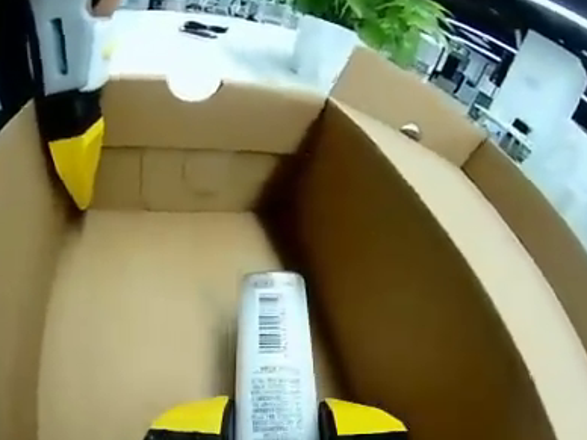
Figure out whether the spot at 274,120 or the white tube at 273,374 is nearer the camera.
the white tube at 273,374

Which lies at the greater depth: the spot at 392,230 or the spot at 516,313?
the spot at 392,230

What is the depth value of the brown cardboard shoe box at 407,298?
119 mm

